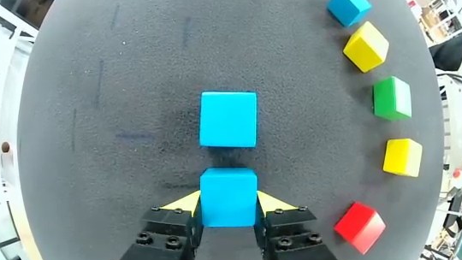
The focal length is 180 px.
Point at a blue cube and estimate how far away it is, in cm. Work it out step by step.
Location: (228, 194)
Edge pixels: (200, 197), (257, 197)
Size in pixels = 257 - 200 = 57 px
Real size ≈ 3.1 cm
Depth = focal length · real size / size in pixels = 180 · 3.1 / 57 = 9.8 cm
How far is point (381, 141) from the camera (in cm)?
12.3
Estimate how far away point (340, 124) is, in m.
0.125
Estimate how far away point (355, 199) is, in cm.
11.9
